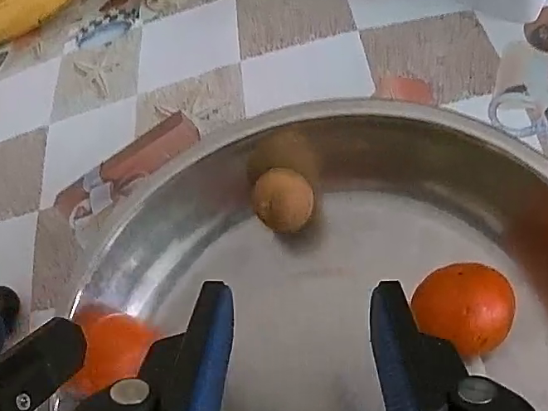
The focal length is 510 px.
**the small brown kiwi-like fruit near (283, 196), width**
~0.027 metres

